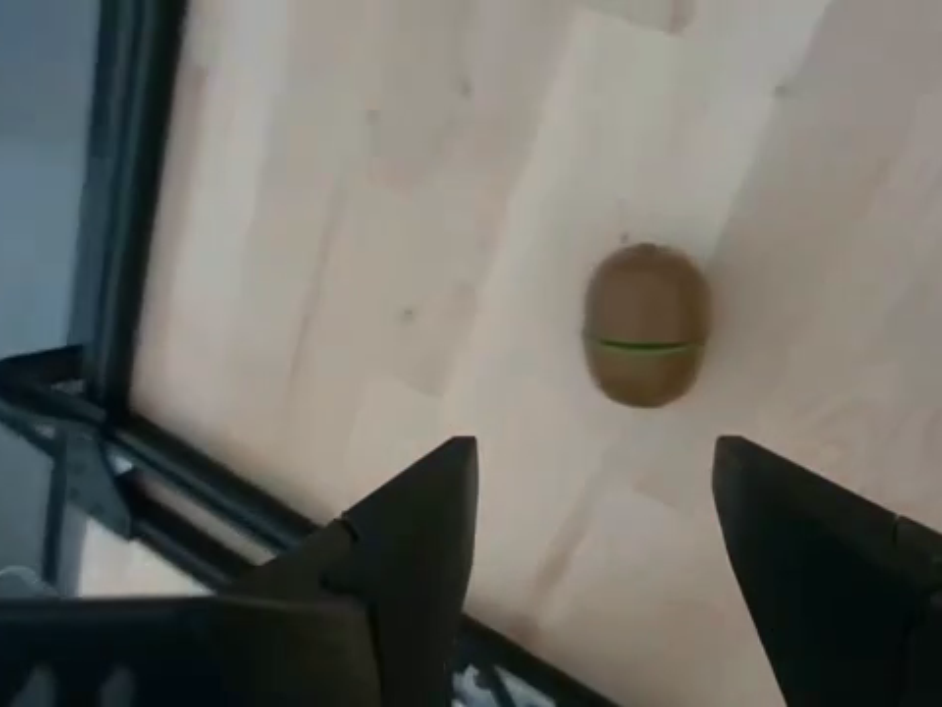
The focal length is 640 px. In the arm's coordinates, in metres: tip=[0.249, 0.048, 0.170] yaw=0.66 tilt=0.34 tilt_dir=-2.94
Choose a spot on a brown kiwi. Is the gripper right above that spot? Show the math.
Brown kiwi: pixel (650, 325)
Where the gripper would land: (684, 340)
Error right in the image ≈ -0.013 m
Error up in the image ≈ 0.006 m
Image right, in the arm's axes = (cos(yaw), sin(yaw)) = (cos(0.66), sin(0.66)) = (0.790, 0.613)
Image up, in the arm's axes = (-sin(yaw), cos(yaw)) = (-0.613, 0.790)
Move = error right × image right + error up × image up = -0.013 × (0.790, 0.613) + 0.006 × (-0.613, 0.790) = (-0.014, -0.003) m
Goal = tip + move = (0.249, 0.048) + (-0.014, -0.003) = (0.235, 0.045) m
Distance to move = √((-0.014)² + (-0.003)²) = 0.014 m
Lined up (within 0.02 m)? 0.014 < 0.02, so yes
